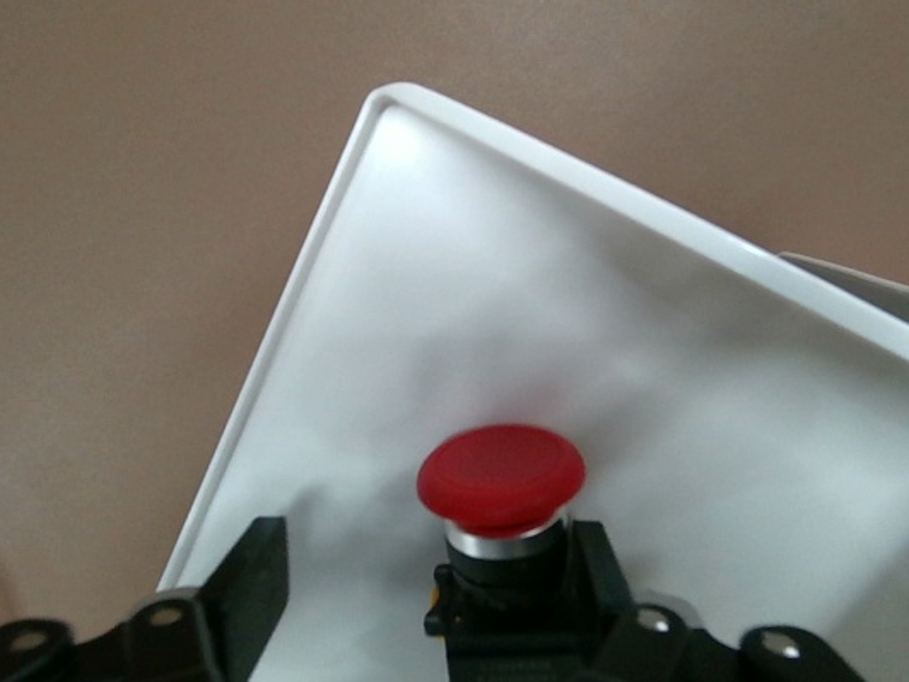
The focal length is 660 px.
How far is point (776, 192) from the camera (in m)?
0.30
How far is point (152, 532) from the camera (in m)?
0.36
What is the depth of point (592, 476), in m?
0.17
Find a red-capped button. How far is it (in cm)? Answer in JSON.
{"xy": [496, 479], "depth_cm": 15.0}
